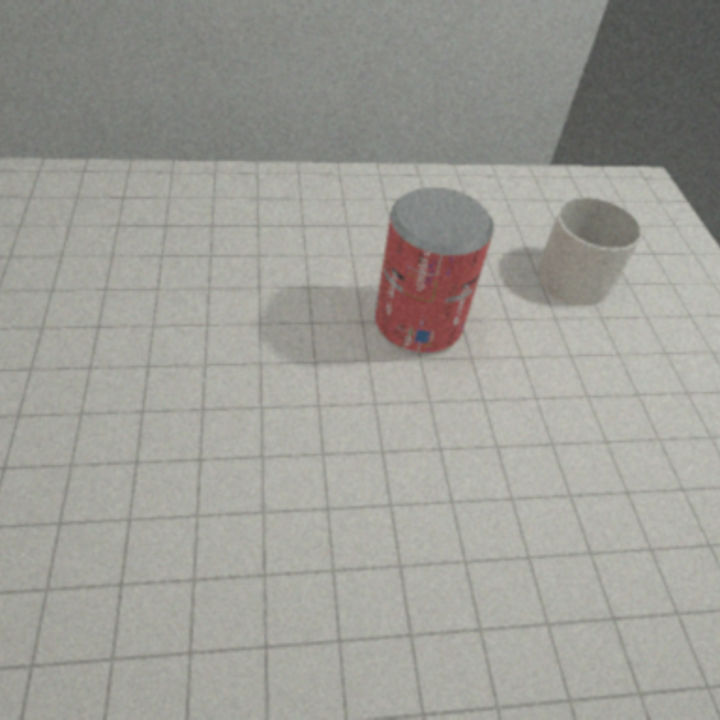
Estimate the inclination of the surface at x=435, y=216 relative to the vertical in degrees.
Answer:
90 degrees
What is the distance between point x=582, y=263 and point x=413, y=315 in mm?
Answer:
159 mm
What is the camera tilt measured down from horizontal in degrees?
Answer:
49 degrees
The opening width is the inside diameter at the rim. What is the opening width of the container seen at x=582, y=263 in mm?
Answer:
67 mm
